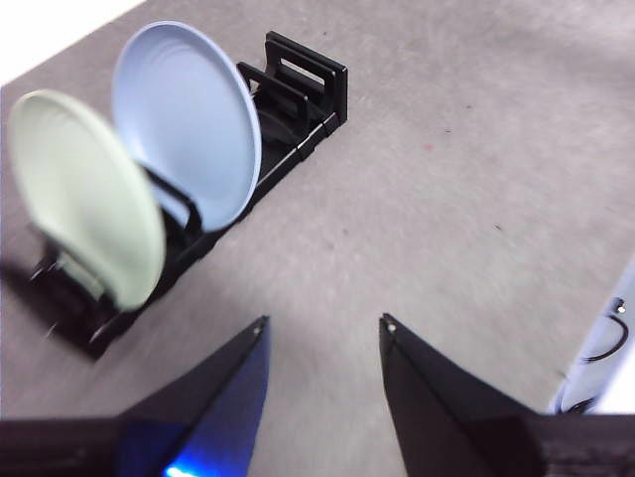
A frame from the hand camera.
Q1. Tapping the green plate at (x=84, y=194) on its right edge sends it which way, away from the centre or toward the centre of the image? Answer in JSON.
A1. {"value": "away from the centre"}

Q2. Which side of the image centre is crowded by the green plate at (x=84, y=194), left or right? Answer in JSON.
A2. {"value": "left"}

